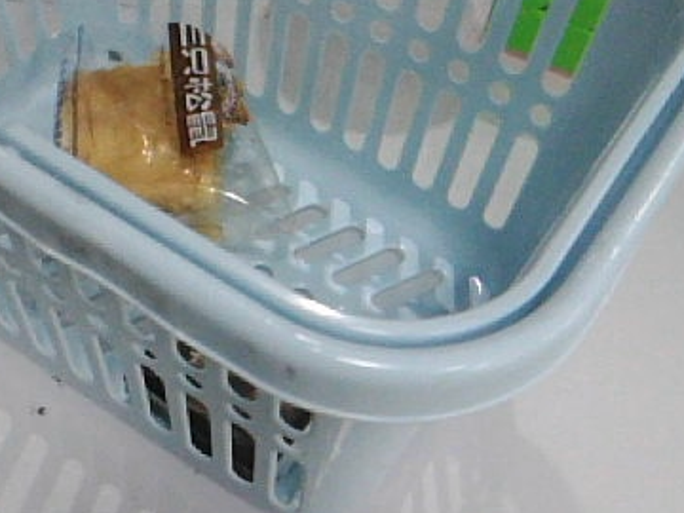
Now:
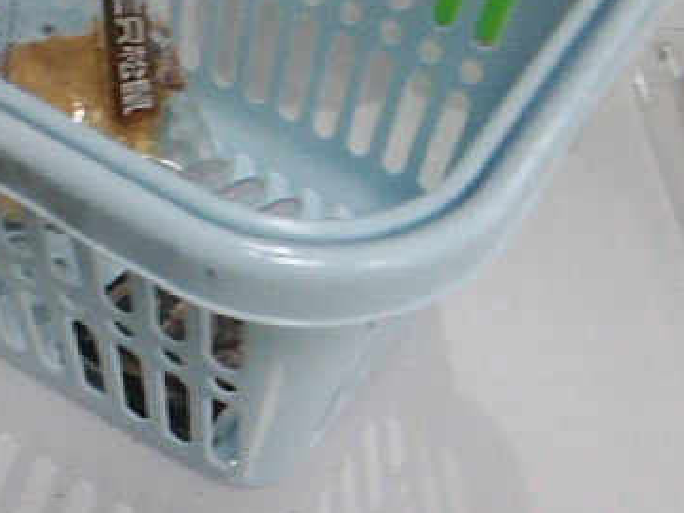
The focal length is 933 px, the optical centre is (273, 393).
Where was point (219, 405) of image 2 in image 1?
[283, 456]
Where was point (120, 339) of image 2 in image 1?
[190, 389]
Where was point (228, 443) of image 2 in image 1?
[289, 480]
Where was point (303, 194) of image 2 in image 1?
[365, 224]
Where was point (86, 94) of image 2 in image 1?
[152, 124]
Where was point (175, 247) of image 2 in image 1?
[256, 344]
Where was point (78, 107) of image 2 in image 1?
[145, 138]
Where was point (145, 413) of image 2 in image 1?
[210, 452]
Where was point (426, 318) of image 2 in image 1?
hidden
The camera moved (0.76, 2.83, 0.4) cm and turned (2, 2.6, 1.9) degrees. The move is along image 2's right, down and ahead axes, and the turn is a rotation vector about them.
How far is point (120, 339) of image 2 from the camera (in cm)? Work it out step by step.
Match in image 1: (190, 389)
Lens distortion: small
Without the rotation = (190, 389) rotated by (-2, -2.6, -1.9) degrees = (148, 425)
Shift in y = 425 - 339 = 86 px
Pixels from centre = 425 - 393 = 32 px
Depth = (focal length * move down - pixels from centre * move ahead) / shift = (933 * 2.83 - 32 * 0.4) / 86 = (2640.39 - 12.8) / 86 = 2627.59 / 86 = 30.6 cm
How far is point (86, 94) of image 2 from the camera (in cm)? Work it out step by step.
Match in image 1: (152, 124)
Lens distortion: small
Without the rotation = (152, 124) rotated by (-2, -2.6, -1.9) degrees = (102, 162)
Shift in y = 162 - 94 = 68 px
Pixels from centre = 162 - 393 = -231 px
Depth = (focal length * move down - pixels from centre * move ahead) / shift = (933 * 2.83 - (-231) * 0.4) / 68 = (2640.39 - (-92.4)) / 68 = 2732.79 / 68 = 40.2 cm
